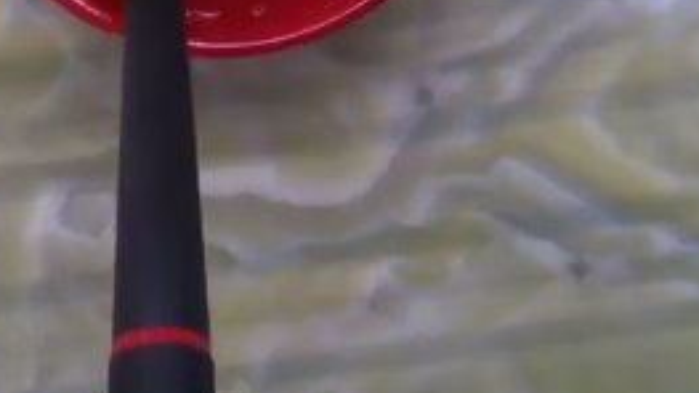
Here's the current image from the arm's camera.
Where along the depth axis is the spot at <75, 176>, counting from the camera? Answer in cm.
39.3 cm

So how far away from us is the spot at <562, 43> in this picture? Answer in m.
0.402 m

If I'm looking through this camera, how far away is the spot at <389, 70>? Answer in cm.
39.8 cm

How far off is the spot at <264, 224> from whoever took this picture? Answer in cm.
40.0 cm

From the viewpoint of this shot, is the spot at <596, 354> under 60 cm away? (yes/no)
yes

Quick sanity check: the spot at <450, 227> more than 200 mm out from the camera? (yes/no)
yes

